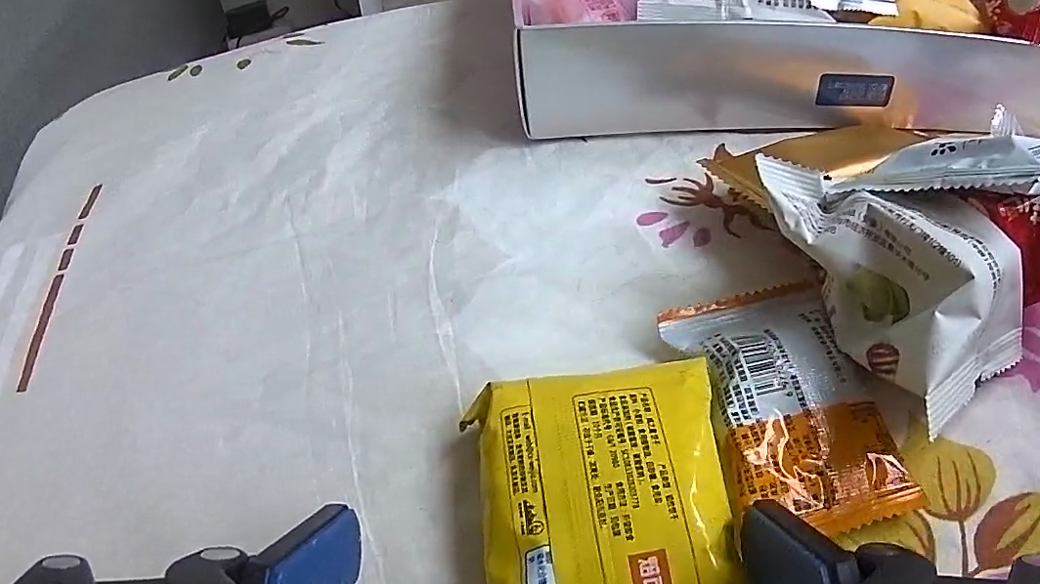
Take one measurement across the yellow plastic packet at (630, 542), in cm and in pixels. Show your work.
Physical span ≈ 5.2 cm
Edge pixels: (485, 559), (729, 531)
Apparent span = √((729 − 485)² + (559 − 531)²) = 246 px
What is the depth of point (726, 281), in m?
0.215
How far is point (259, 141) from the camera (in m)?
0.277
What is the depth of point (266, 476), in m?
0.180
